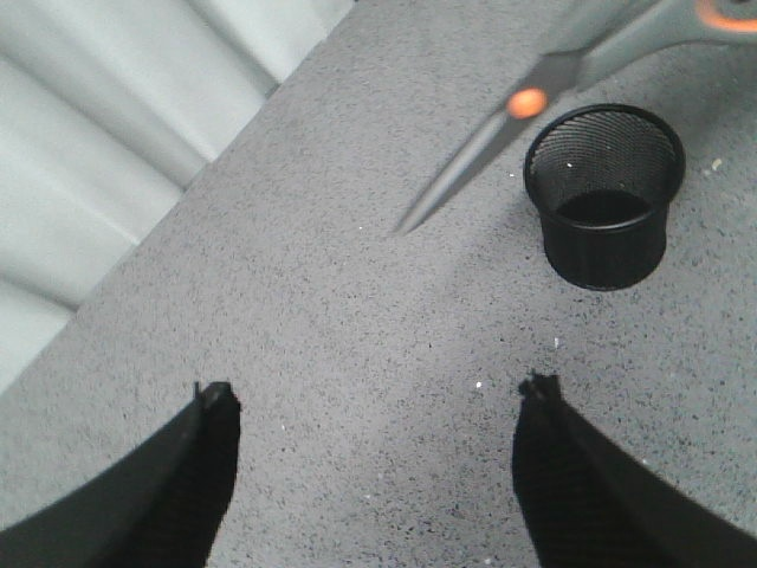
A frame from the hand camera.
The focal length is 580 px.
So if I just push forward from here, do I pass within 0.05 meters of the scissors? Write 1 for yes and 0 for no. 0
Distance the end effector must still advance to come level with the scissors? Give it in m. 0.120
